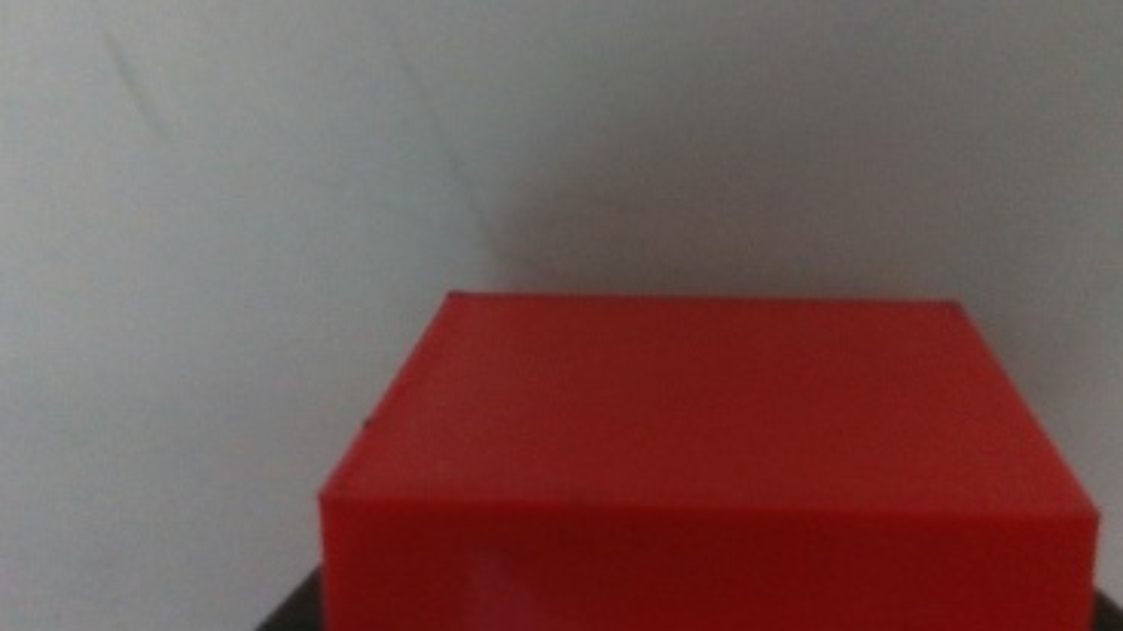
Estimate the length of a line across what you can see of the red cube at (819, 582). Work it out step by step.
Physical size: about 5.2 cm
Edges: (324, 582), (1090, 582)
Size in the image = 1090 - 324 = 766 px
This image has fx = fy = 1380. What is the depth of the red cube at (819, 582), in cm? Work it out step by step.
Depth = focal length * physical size / size in the image = 1380 * 5.2 / 766 = 9.4 cm
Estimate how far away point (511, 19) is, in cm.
13.4
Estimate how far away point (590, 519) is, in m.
0.092
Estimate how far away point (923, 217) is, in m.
0.137
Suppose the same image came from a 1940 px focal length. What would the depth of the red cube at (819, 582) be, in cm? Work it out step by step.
Depth = focal length * physical size / size in the image = 1940 * 5.2 / 766 = 13.2 cm
